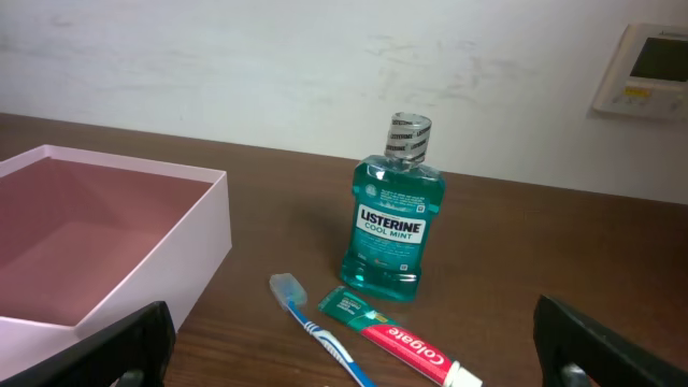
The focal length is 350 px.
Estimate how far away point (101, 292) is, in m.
0.311
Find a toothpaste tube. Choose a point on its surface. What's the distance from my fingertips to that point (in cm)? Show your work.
Where the fingertips would meet: at (340, 320), depth ≈ 9.5 cm
Toothpaste tube: at (385, 333), depth ≈ 27.9 cm
Ahead = object depth − fingertip depth = 27.9 − 9.5 = 18.4 cm
Right of the fingertips ≈ 3.6 cm
Down from the fingertips ≈ 7.8 cm
Distance = √(ahead² + right² + down²) = √(18.4² + 3.6² + 7.8²) = 20.3 cm
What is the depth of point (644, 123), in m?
0.554
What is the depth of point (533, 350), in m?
0.302
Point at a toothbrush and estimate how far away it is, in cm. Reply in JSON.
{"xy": [285, 286], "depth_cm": 32.8}
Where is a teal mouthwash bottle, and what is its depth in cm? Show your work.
Location: (398, 184)
Edges: (353, 193), (434, 215)
Apparent size = √((434 − 353)² + (215 − 193)²) = 84 px
Actual size ≈ 7.1 cm
Distance from the camera = focal length × actual size ÷ apparent size = 350 × 7.1 ÷ 84 = 29.6 cm
